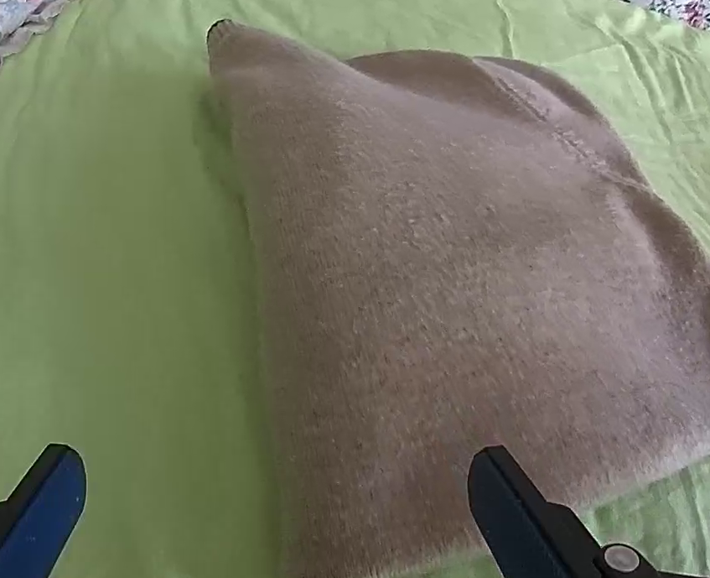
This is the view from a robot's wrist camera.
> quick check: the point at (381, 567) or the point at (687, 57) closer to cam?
The point at (381, 567).
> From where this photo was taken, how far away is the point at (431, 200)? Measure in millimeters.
208 millimeters.
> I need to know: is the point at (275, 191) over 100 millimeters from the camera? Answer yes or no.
Yes.
